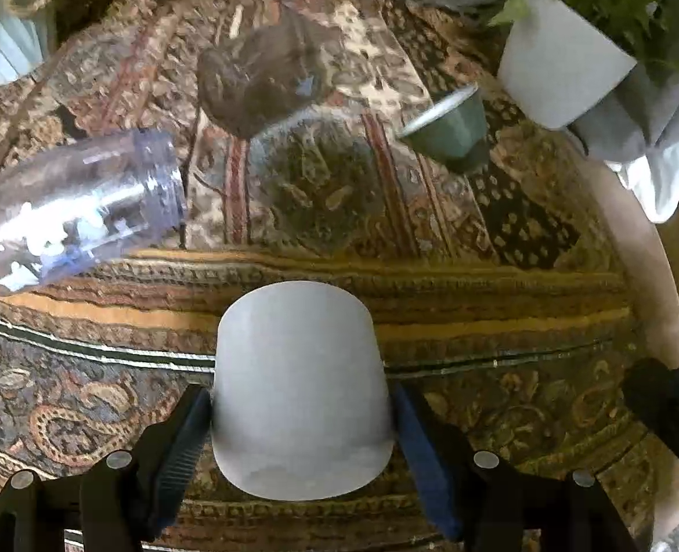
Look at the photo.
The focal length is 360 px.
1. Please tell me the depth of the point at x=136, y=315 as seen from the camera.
6.6 in
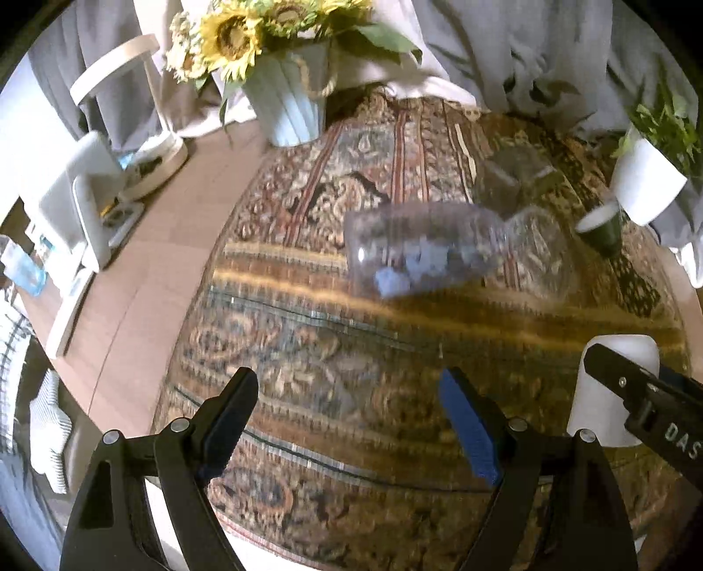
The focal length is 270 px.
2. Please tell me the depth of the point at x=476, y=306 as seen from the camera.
8.3 in
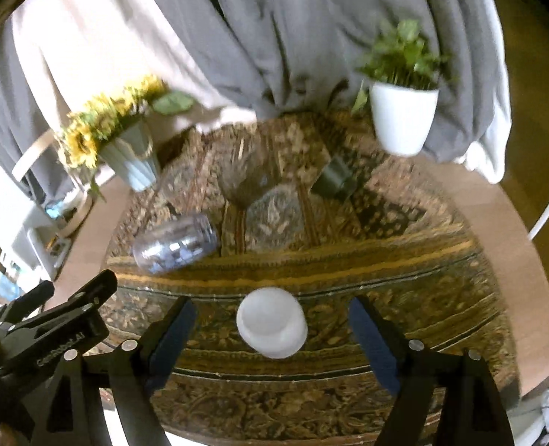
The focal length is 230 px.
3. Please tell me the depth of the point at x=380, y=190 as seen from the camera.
13.9 in
